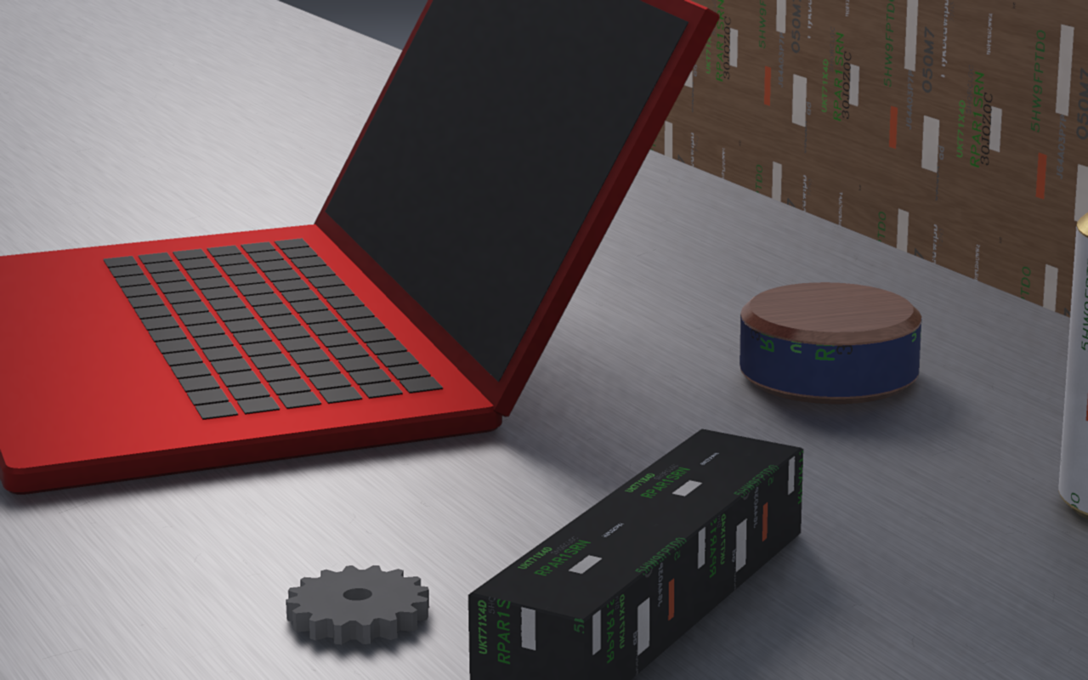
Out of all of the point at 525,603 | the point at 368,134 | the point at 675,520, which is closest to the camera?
the point at 525,603

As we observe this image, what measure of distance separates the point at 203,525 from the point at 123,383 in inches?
5.88

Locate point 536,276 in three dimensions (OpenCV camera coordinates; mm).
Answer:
(-3, -29, 1040)

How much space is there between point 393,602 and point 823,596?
0.161 metres

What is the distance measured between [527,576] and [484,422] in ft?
0.782

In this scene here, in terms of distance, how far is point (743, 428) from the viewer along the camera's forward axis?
1032mm

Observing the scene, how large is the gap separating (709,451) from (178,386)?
28.0 cm

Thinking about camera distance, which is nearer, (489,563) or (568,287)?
(489,563)

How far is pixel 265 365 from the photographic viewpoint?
1080 millimetres

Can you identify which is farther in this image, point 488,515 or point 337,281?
point 337,281

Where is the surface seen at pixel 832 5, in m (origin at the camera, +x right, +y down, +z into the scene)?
(0.232, -0.269, 1.852)

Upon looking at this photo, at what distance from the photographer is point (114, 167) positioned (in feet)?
4.885

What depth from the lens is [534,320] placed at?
3.367 feet

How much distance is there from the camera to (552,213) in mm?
1052

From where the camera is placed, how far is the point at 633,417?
104.6cm

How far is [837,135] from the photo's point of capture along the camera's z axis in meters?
1.874

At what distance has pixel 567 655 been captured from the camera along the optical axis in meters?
0.767
